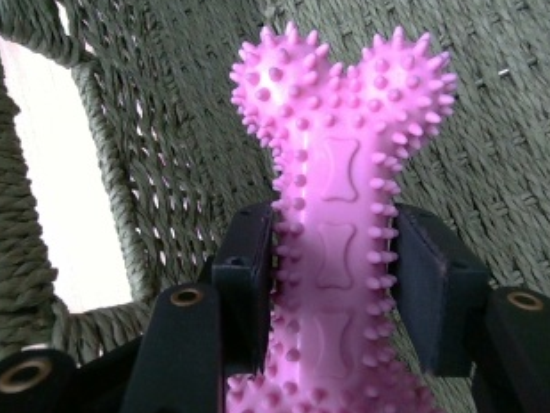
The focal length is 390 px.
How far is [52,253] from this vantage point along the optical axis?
23.0 centimetres

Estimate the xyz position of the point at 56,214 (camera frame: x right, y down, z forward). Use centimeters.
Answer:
(-12.7, 0.5, 23.0)

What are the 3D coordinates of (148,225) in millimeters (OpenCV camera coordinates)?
(-41, 6, 130)

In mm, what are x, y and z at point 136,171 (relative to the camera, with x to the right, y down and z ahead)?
(-47, -12, 134)

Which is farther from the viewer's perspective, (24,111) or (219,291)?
(24,111)

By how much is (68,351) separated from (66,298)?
6.41 inches

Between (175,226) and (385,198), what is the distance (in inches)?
3.49

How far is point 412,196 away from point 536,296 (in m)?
0.099

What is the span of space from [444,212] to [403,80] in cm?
9.3

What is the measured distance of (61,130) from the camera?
0.232m

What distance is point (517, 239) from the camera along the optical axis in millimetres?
146

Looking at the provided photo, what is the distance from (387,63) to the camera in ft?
0.254

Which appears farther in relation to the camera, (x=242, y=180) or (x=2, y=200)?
(x=242, y=180)

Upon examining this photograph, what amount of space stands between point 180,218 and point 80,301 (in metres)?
0.113

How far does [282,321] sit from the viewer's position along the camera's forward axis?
0.255 ft

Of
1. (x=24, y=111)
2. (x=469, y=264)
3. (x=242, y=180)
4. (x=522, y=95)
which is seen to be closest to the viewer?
(x=469, y=264)

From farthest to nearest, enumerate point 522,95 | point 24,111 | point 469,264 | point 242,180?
point 24,111, point 242,180, point 522,95, point 469,264

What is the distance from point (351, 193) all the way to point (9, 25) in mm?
104

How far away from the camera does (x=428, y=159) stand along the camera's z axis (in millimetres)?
158

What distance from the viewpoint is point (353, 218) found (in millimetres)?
76

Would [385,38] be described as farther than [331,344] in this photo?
Yes

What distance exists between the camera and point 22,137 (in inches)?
9.52

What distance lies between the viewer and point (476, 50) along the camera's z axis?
0.506 feet
